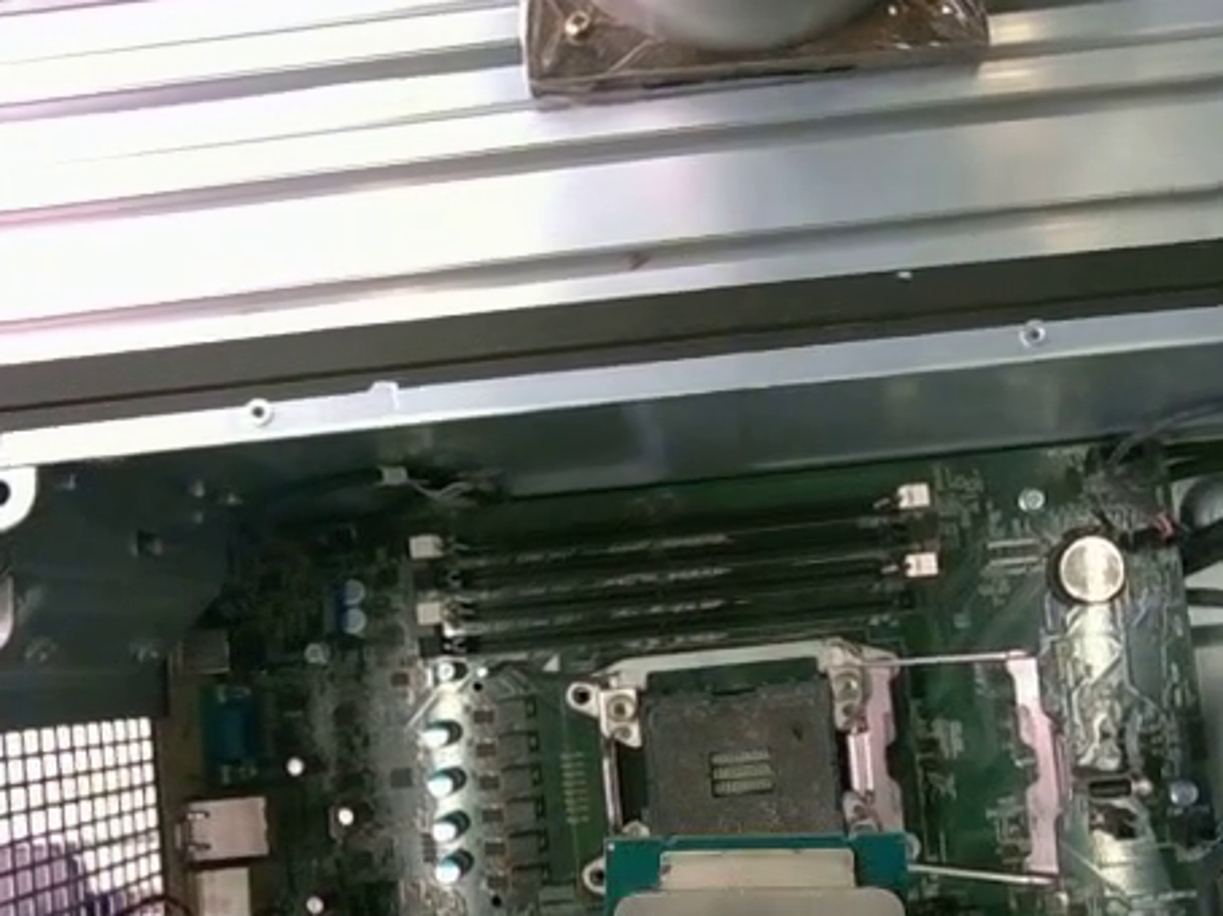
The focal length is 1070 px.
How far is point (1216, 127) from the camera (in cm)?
36.2
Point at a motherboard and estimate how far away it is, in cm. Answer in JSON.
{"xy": [464, 688], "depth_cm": 33.3}
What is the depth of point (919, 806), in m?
0.328
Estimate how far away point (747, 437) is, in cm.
28.3
